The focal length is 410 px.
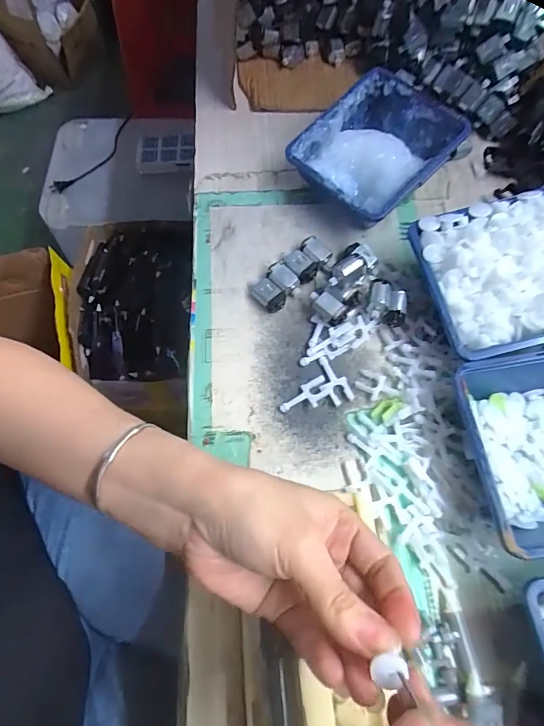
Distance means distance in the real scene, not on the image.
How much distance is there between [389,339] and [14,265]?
68.3cm

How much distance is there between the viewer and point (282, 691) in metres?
0.23

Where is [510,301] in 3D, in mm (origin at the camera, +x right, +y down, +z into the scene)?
(168, -43, 286)

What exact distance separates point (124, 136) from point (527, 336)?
934 millimetres

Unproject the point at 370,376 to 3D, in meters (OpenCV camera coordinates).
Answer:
(0.078, 0.011, 0.320)

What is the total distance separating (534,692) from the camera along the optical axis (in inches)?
9.56

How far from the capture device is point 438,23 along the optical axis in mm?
391

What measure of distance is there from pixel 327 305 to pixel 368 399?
3.21 inches

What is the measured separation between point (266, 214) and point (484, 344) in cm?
22.5

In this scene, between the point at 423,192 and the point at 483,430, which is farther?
the point at 423,192

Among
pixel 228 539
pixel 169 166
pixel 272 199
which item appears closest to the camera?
pixel 228 539

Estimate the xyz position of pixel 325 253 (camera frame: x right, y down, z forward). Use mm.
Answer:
(46, -95, 349)

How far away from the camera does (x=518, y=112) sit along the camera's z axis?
0.40m

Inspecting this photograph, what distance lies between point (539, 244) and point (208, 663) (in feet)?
1.19

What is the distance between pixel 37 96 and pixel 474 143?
157.3cm

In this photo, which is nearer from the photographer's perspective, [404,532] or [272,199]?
[404,532]

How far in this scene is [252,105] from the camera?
1.431 ft

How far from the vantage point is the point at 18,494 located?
1.018 feet

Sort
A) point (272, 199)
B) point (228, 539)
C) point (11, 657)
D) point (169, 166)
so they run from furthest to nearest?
point (169, 166)
point (272, 199)
point (11, 657)
point (228, 539)

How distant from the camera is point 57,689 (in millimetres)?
284

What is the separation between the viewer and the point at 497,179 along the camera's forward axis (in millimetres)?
399

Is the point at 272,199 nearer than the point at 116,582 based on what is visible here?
No

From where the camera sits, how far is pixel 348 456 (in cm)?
30.0
